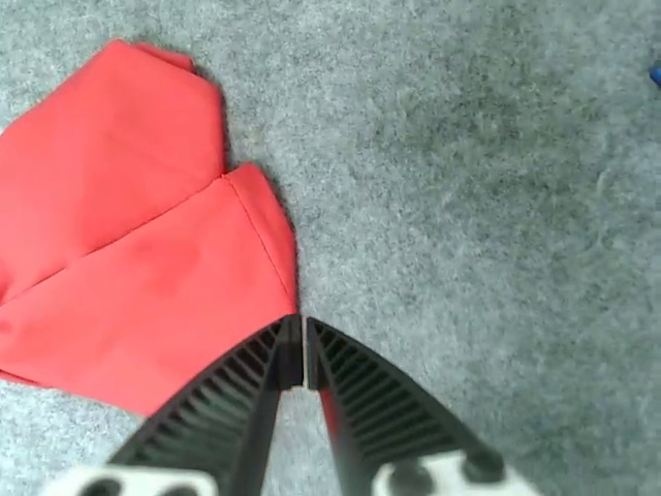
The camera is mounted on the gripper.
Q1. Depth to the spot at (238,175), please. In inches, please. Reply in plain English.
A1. 8.9 inches from the camera.

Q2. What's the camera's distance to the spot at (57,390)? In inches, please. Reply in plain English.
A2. Roughly 10.4 inches from the viewpoint.

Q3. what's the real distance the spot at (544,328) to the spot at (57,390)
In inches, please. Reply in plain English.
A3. That's roughly 10.5 inches.

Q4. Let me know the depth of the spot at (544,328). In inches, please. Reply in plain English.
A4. Close to 9.2 inches.

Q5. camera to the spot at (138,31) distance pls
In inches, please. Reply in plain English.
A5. Roughly 9.5 inches from the viewpoint.

